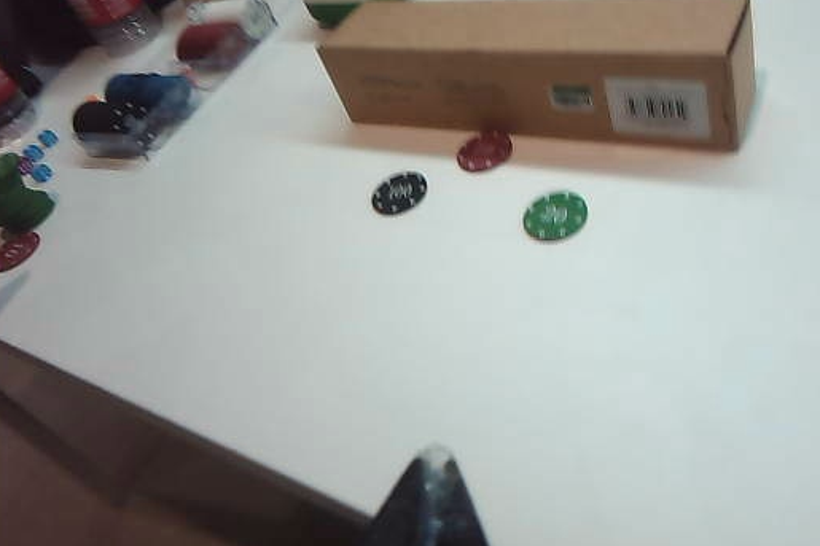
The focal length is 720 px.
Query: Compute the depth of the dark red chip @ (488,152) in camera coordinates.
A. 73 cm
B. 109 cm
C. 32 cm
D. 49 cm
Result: D. 49 cm
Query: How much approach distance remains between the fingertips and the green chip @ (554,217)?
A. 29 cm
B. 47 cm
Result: A. 29 cm
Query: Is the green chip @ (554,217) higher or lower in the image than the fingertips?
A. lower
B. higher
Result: B. higher
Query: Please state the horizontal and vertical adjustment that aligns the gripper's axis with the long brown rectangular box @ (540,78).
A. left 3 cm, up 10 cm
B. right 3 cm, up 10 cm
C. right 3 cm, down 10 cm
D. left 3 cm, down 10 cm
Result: C. right 3 cm, down 10 cm
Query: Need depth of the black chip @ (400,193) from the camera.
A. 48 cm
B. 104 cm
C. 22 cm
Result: A. 48 cm
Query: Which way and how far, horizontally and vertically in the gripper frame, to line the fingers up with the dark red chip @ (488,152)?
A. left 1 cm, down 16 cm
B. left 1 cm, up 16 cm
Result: A. left 1 cm, down 16 cm
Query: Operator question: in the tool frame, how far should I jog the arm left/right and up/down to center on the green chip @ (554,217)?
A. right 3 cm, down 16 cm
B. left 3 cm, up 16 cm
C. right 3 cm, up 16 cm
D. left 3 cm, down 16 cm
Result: A. right 3 cm, down 16 cm
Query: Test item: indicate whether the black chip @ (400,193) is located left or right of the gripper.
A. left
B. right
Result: A. left
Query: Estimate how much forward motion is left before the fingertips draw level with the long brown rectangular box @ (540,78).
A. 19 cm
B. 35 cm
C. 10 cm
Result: B. 35 cm
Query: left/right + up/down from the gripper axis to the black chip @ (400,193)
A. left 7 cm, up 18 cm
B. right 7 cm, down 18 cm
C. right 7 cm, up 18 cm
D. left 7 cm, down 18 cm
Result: D. left 7 cm, down 18 cm
